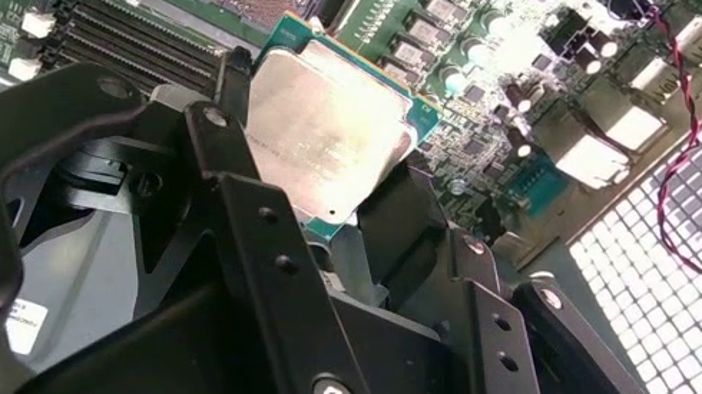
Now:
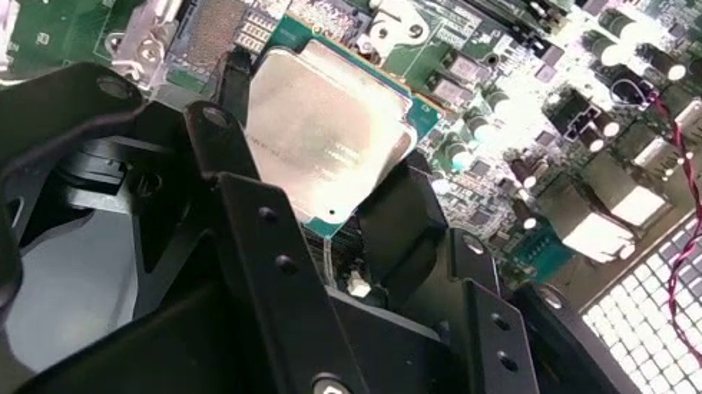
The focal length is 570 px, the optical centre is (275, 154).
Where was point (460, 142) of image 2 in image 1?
[454, 65]
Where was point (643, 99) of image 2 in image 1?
[642, 15]
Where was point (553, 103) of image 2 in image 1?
[551, 26]
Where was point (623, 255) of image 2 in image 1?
[618, 180]
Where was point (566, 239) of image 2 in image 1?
[561, 166]
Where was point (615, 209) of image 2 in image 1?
[610, 132]
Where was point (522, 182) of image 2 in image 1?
[516, 107]
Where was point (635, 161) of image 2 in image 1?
[633, 83]
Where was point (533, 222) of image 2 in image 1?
[528, 150]
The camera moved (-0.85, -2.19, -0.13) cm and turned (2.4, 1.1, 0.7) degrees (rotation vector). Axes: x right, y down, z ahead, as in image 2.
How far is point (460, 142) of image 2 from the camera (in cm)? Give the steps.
Same point in image 1: (454, 65)
Lens distortion: small
With the camera's turn undone = (454, 65) rotated by (-2.4, -1.1, -0.7) degrees = (440, 88)
Shift in y = 88 - 142 = -54 px
Pixels from centre = 88 - 154 = -66 px
Depth = (focal length × move down - pixels from centre × move ahead) / shift = (570 × (-2.19) - (-66) × (-0.13)) / (-54) = (-1248.3 - 8.58) / (-54) = -1256.88 / (-54) = 23.3 cm
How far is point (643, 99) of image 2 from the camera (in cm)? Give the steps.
Same point in image 1: (642, 15)
Lens distortion: small
With the camera's turn undone = (642, 15) rotated by (-2.4, -1.1, -0.7) degrees = (622, 37)
Shift in y = 37 - 99 = -62 px
Pixels from centre = 37 - 154 = -117 px
Depth = (focal length × move down - pixels from centre × move ahead) / shift = (570 × (-2.19) - (-117) × (-0.13)) / (-62) = (-1248.3 - 15.21) / (-62) = -1263.51 / (-62) = 20.4 cm
